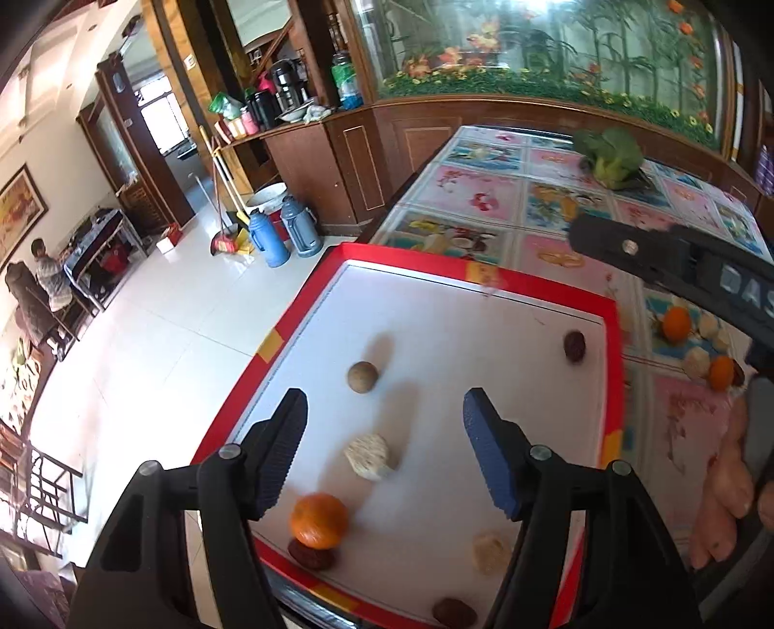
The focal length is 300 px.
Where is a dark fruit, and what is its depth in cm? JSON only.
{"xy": [574, 345], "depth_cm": 18.8}
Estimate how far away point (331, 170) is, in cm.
131.9
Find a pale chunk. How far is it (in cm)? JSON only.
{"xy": [368, 456], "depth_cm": 15.1}
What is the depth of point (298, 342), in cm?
24.5
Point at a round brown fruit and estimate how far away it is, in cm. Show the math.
Position in the image: (362, 378)
Opposite edges: (350, 389), (374, 365)
Size in pixels = sqrt((374 - 350)^2 + (389 - 365)^2) = 34 px
Actual size: about 2.2 cm
Depth = focal length * actual size / size in pixels = 300 * 2.2 / 34 = 19.4 cm
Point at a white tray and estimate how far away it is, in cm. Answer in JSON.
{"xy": [436, 310], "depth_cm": 24.2}
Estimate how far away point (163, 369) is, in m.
1.327
